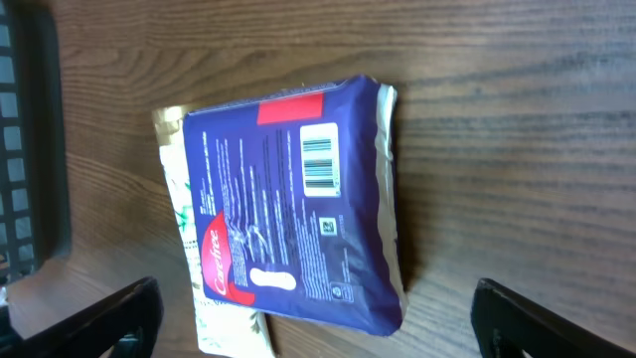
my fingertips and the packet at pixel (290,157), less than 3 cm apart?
nope

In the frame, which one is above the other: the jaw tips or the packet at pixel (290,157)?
the packet at pixel (290,157)

